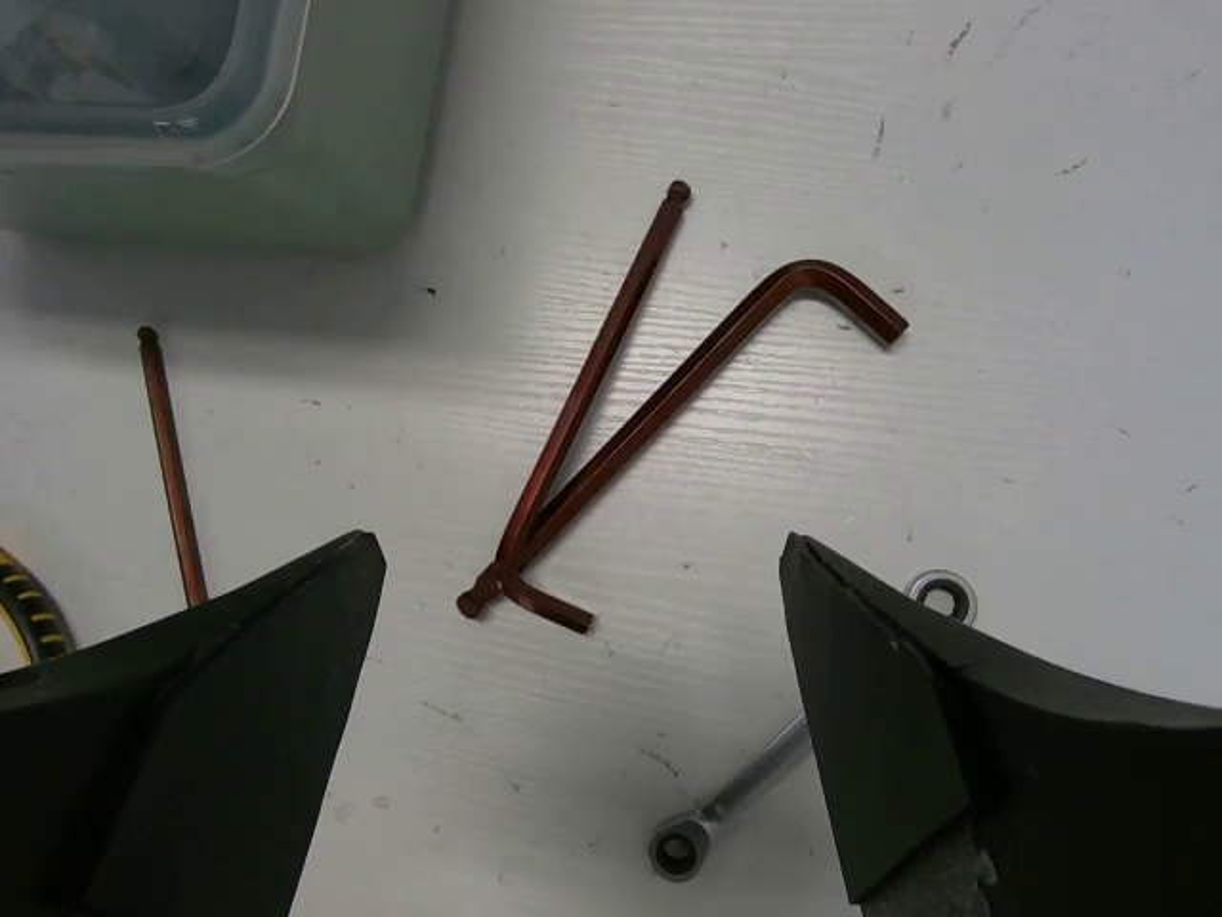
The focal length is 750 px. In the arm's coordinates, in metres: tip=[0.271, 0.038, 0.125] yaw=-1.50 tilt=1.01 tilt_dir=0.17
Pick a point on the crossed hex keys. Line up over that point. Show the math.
Crossed hex keys: at (646, 425)
Where the gripper would land: (645, 555)
Error right in the image ≈ 0.001 m
Error up in the image ≈ 0.045 m
Image right, in the arm's axes = (cos(yaw), sin(yaw)) = (cos(-1.50), sin(-1.50)) = (0.071, -0.997)
Image up, in the arm's axes = (-sin(yaw), cos(yaw)) = (0.997, 0.071)
Move = error right × image right + error up × image up = 0.001 × (0.071, -0.997) + 0.045 × (0.997, 0.071) = (0.045, 0.002) m
Target = tip + move = (0.271, 0.038) + (0.045, 0.002) = (0.316, 0.040) m
Length of the move = √(0.045² + 0.002²) = 0.045 m
Lined up before moving (within 0.02 m)? 0.045 ≥ 0.02, so no
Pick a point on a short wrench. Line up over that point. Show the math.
Short wrench: at (753, 772)
Where the gripper would land: (645, 555)
Error right in the image ≈ 0.037 m
Error up in the image ≈ -0.071 m
Image right, in the arm's axes = (cos(yaw), sin(yaw)) = (cos(-1.50), sin(-1.50)) = (0.071, -0.997)
Image up, in the arm's axes = (-sin(yaw), cos(yaw)) = (0.997, 0.071)
Move = error right × image right + error up × image up = 0.037 × (0.071, -0.997) + (-0.071) × (0.997, 0.071) = (-0.068, -0.042) m
Target = tip + move = (0.271, 0.038) + (-0.068, -0.042) = (0.203, -0.004) m
Length of the move = √((-0.068)² + (-0.042)²) = 0.080 m
Lined up before moving (within 0.02 m)? 0.080 ≥ 0.02, so no
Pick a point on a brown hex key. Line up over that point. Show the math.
Brown hex key: at (168, 469)
Where the gripper would land: (645, 555)
Error right in the image ≈ -0.186 m
Error up in the image ≈ 0.031 m
Image right, in the arm's axes = (cos(yaw), sin(yaw)) = (cos(-1.50), sin(-1.50)) = (0.071, -0.997)
Image up, in the arm's axes = (-sin(yaw), cos(yaw)) = (0.997, 0.071)
Move = error right × image right + error up × image up = -0.186 × (0.071, -0.997) + 0.031 × (0.997, 0.071) = (0.018, 0.188) m
Target = tip + move = (0.271, 0.038) + (0.018, 0.188) = (0.289, 0.226) m
Length of the move = √(0.018² + 0.188²) = 0.189 m
Lined up before moving (within 0.02 m)? 0.189 ≥ 0.02, so no
